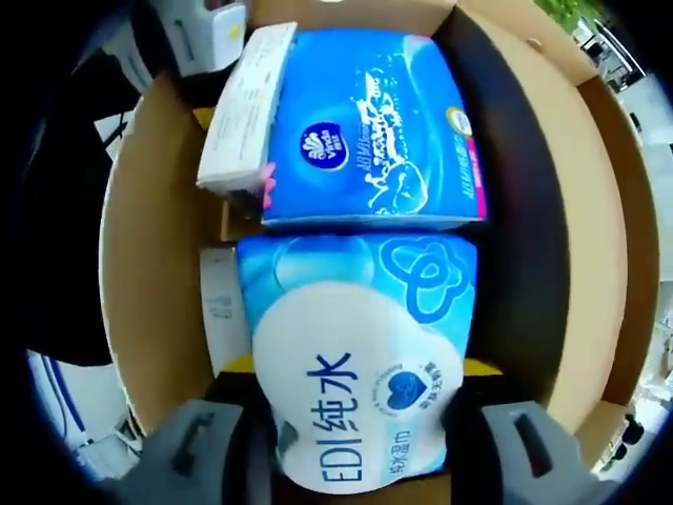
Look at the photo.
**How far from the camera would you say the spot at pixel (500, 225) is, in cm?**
Around 7.9 cm.

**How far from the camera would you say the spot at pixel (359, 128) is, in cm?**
Around 7.5 cm.

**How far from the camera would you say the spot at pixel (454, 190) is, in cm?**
Around 7.7 cm.

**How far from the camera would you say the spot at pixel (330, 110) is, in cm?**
Around 7.5 cm.

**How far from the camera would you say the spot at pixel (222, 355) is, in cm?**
Around 9.6 cm.

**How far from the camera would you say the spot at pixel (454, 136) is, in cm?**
Around 7.8 cm.

